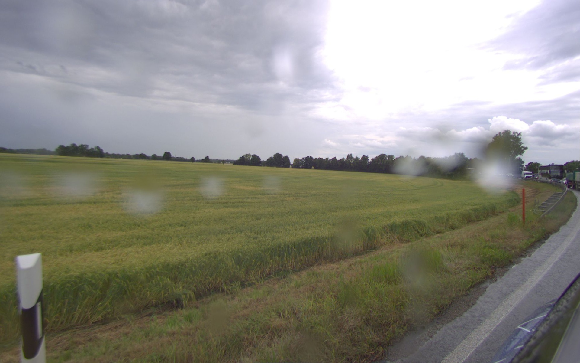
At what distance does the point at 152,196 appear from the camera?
19.1 meters

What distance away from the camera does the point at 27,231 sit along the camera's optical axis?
8796mm

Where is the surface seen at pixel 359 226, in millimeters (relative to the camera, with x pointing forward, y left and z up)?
(10166, -2484, -1567)

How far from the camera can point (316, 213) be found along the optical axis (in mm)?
14882

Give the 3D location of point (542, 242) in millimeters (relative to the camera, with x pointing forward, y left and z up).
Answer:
(6983, -5971, -1436)

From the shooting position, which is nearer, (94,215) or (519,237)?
(519,237)

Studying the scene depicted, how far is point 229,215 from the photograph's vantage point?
1261 cm

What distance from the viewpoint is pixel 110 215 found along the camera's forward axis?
11.7m

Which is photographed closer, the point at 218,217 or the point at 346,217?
the point at 218,217

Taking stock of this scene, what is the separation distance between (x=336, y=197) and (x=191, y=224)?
15.2 metres

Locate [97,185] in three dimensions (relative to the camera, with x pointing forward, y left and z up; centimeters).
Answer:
(2515, 1583, -61)

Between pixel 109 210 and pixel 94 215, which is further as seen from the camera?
pixel 109 210

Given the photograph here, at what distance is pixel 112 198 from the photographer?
1636cm

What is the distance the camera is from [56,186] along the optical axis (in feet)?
74.8

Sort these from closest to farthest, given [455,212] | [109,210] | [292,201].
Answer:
[109,210] < [455,212] < [292,201]

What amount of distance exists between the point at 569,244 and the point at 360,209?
10.5 metres

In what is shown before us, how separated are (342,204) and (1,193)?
20266 mm

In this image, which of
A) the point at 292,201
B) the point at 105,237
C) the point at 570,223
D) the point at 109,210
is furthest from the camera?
the point at 292,201

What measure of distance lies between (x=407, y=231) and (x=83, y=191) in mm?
21389

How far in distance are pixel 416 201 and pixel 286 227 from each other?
17.8m

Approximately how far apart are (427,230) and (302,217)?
5.20 meters

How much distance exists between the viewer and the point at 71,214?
38.9 feet

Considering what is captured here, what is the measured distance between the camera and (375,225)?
11.1 m
